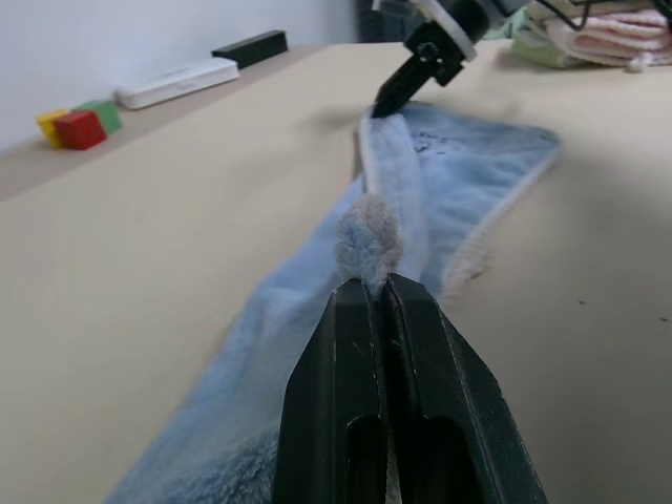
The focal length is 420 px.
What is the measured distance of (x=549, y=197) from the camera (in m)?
0.292

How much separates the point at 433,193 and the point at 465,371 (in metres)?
0.255

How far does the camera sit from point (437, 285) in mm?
232

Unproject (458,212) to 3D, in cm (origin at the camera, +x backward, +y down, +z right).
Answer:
(-28.6, -2.7, 8.5)

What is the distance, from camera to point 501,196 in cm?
29.9

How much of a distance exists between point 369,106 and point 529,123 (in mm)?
184

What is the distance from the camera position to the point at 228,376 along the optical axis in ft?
0.625

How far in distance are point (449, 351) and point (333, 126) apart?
1.377 ft

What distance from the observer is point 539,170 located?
1.061ft

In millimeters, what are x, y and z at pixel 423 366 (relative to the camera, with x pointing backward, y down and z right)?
(-63, 18, 13)

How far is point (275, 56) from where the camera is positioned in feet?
2.708

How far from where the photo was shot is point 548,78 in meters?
0.512

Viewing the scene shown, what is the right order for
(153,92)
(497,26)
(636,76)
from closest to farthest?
(497,26), (636,76), (153,92)

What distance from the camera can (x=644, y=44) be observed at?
48.7cm

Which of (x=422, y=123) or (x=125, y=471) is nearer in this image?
(x=125, y=471)

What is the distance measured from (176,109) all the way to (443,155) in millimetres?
449

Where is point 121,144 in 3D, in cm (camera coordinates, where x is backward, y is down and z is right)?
(-52.5, -13.8, -27.7)

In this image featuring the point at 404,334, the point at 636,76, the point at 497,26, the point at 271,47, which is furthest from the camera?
the point at 271,47

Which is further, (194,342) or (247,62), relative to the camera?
(247,62)

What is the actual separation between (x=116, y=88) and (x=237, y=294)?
2.006 feet

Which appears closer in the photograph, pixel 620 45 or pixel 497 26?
pixel 497 26

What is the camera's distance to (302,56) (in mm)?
793

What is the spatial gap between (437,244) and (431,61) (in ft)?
0.735
